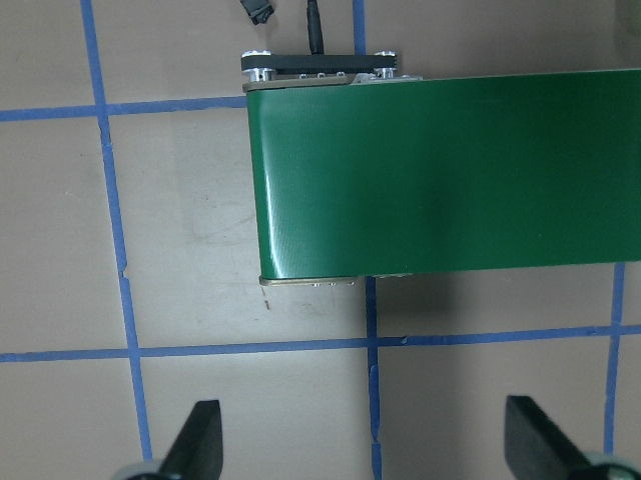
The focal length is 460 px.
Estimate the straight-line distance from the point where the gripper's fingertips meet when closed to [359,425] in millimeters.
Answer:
348

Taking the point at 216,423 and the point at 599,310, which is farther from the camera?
the point at 599,310

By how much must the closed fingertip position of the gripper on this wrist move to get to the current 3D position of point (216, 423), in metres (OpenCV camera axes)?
(-0.044, -0.003, -0.021)

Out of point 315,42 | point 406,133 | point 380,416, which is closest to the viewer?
point 406,133

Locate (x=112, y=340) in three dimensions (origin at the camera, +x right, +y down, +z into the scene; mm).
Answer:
(-212, 99, 467)

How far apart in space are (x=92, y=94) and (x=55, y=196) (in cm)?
10.3

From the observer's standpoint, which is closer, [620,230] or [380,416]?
[620,230]

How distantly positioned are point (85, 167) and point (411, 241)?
30.7cm

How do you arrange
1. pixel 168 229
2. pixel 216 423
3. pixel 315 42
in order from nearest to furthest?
pixel 216 423, pixel 315 42, pixel 168 229

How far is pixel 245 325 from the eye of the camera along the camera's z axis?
1.515ft

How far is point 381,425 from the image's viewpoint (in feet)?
1.58

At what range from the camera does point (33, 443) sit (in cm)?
49.0

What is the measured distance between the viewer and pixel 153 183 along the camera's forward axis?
43.6cm

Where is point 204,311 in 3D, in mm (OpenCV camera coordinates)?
(-117, 69, 460)

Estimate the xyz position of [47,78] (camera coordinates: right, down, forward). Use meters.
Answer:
(-0.250, -0.148, 0.419)

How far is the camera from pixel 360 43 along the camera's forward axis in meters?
0.41

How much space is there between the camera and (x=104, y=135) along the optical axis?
1.405 ft

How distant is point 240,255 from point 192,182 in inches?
3.23

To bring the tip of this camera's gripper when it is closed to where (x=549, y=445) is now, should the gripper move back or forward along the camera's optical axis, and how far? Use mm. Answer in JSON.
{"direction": "back", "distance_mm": 45}

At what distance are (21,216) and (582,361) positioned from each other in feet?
1.86

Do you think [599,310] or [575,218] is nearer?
[575,218]

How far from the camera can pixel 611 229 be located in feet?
1.21

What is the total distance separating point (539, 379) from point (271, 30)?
0.42 metres

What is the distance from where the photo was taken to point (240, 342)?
465 mm

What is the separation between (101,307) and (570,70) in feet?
1.62

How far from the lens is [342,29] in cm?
40.8

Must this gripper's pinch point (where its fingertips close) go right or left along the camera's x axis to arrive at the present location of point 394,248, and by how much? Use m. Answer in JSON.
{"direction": "right", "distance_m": 0.044}
